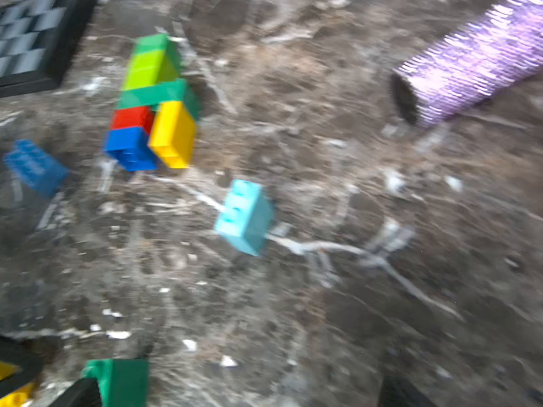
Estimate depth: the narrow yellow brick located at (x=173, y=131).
Maybe 234 mm.
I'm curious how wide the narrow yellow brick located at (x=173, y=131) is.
roughly 36 mm
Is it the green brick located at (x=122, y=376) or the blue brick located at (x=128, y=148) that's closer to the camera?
The nearer one is the green brick.
